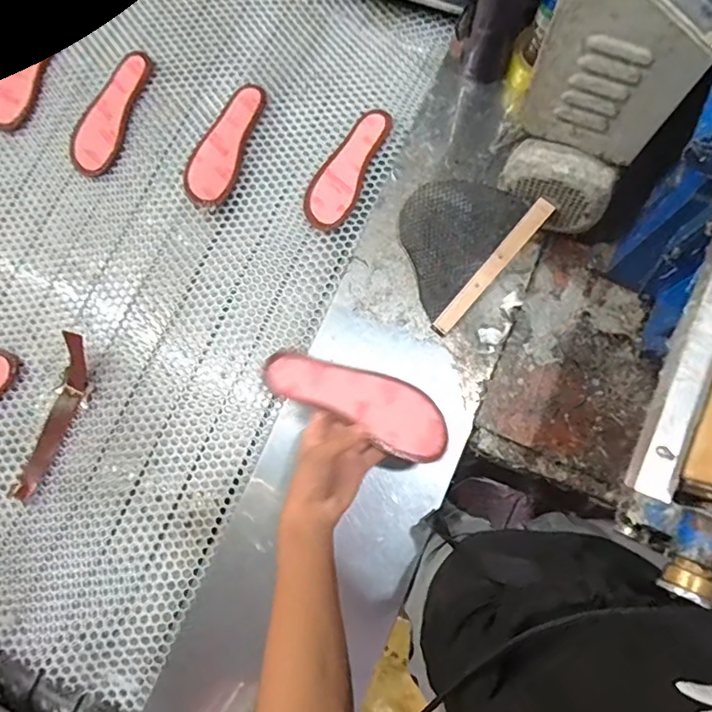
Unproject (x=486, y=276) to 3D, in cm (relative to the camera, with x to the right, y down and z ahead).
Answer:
(18.5, -11.2, 72.8)

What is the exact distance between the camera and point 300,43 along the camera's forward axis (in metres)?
0.891

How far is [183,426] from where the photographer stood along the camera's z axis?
75.7 centimetres

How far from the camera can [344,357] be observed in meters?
0.727

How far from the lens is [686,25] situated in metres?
0.418

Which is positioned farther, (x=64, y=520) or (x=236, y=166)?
(x=236, y=166)

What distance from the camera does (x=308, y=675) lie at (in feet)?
1.338

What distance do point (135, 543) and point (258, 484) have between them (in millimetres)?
196

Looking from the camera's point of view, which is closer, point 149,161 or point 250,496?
point 250,496

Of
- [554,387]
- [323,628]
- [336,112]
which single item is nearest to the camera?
[323,628]

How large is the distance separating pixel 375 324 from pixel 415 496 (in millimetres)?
243

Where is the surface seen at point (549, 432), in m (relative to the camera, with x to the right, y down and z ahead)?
(0.253, 0.101, 0.672)

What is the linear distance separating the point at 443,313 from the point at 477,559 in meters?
0.343

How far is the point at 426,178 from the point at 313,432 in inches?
17.03

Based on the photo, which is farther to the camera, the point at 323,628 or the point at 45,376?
the point at 45,376

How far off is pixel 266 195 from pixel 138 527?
53.4cm

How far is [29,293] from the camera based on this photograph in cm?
79.8

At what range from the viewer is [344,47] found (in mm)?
894

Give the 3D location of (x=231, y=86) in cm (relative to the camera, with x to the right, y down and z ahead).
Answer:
(-21.0, -45.4, 86.6)

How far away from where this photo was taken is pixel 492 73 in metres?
0.811

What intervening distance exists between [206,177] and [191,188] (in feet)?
0.100

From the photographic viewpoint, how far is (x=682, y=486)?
0.421 meters

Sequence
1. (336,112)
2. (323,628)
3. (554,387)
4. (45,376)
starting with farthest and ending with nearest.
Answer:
(336,112)
(45,376)
(554,387)
(323,628)
